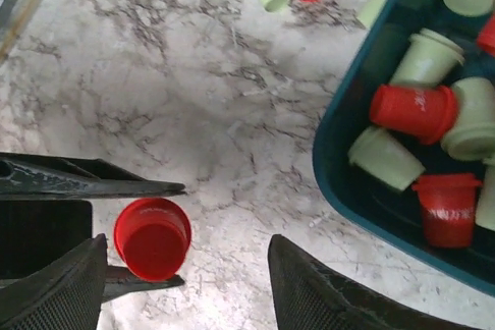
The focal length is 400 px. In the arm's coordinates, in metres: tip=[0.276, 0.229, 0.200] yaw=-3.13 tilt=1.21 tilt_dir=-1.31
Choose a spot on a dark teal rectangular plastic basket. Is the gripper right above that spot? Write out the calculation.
Dark teal rectangular plastic basket: pixel (487, 266)
Going straight down, the gripper lands at: (326, 277)
Error right in the picture ≈ 0.100 m
Error up in the picture ≈ 0.001 m
Picture right, in the arm's axes = (cos(yaw), sin(yaw)) = (cos(-3.13), sin(-3.13)) = (-1.000, -0.012)
Picture up, in the arm's axes = (-sin(yaw), cos(yaw)) = (0.012, -1.000)
Move = error right * picture right + error up * picture up = 0.100 * (-1.000, -0.012) + 0.001 * (0.012, -1.000) = (-0.100, -0.002) m
Goal = tip + move = (0.276, 0.229) + (-0.100, -0.002) = (0.176, 0.227) m
Distance to move = sqrt((-0.100)^2 + (-0.002)^2) = 0.100 m
Lined up (within 0.02 m)? 0.100 >= 0.02, so no
